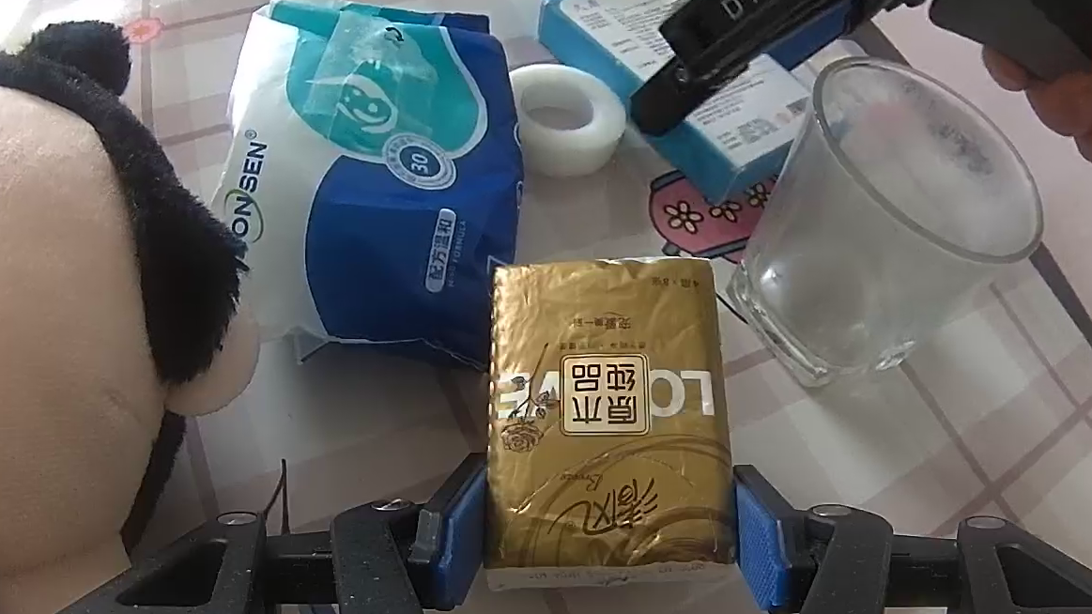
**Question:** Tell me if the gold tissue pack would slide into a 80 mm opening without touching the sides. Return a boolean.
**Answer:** True

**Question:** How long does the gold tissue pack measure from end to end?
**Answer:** Around 59 mm.

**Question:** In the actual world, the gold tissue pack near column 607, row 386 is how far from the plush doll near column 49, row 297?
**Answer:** Around 97 mm.

